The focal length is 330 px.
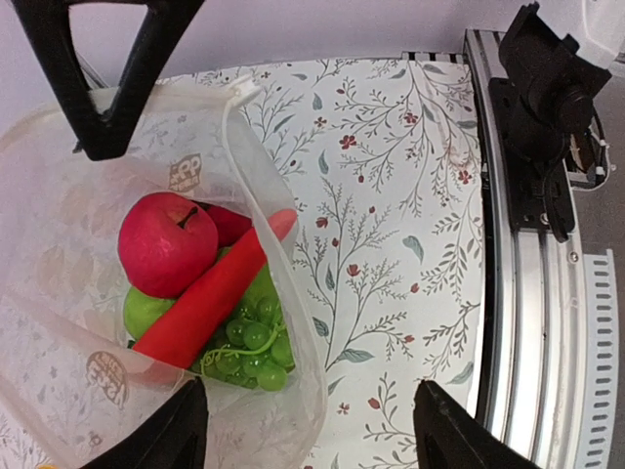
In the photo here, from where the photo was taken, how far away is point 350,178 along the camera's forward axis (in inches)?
13.10

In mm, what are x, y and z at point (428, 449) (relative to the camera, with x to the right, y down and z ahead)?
(34, 64, 78)

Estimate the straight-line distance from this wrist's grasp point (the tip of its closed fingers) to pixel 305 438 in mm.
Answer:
190

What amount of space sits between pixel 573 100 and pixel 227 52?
1.630 feet

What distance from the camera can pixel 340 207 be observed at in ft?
1.057

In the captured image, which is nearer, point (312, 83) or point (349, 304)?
point (349, 304)

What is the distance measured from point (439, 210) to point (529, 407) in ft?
0.647

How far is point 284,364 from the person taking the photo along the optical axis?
19.8 centimetres

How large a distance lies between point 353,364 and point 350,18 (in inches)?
17.49

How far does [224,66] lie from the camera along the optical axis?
514 millimetres

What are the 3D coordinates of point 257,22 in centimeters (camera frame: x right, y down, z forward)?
(-8.0, -31.6, 43.7)

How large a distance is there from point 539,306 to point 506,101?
232 millimetres

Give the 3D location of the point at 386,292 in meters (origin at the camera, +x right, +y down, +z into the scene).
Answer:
(0.066, 0.054, 0.279)

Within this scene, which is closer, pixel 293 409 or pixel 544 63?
pixel 544 63

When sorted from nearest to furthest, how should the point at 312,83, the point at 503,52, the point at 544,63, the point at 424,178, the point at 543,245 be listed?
the point at 544,63 → the point at 503,52 → the point at 543,245 → the point at 424,178 → the point at 312,83

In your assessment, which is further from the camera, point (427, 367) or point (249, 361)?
point (427, 367)

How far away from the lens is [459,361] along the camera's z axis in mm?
241

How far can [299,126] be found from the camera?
0.376m

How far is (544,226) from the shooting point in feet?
0.840

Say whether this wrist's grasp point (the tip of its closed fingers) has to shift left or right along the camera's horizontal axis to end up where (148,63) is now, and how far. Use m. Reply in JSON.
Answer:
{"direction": "left", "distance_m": 0.053}

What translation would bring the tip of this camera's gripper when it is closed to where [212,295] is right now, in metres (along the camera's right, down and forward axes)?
(-0.065, -0.008, 0.120)

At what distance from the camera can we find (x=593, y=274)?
0.759 feet

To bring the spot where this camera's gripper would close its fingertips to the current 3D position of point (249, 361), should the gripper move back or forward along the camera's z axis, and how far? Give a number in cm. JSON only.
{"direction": "forward", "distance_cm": 10.5}

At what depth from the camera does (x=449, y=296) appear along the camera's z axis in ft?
0.866

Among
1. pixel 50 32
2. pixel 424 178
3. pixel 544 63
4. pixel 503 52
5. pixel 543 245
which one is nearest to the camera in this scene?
pixel 50 32

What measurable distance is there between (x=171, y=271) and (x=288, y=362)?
96 millimetres

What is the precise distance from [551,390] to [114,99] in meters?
0.343
